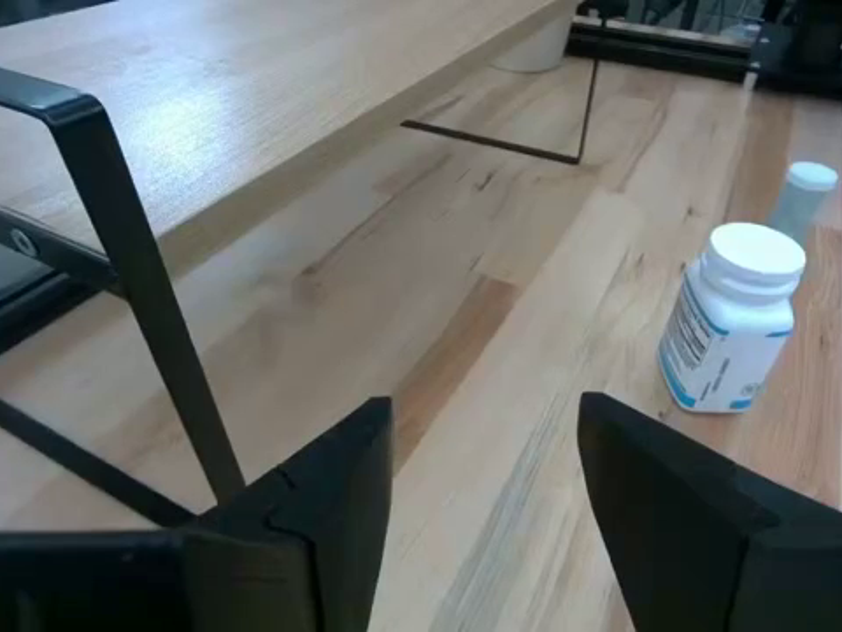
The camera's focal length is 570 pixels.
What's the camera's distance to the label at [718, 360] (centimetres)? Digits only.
25.7
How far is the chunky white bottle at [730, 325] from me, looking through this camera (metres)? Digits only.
0.244
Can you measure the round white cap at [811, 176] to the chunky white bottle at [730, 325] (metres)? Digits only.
0.168
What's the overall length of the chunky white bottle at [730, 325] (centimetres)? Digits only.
9.3
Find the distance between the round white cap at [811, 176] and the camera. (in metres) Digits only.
0.343
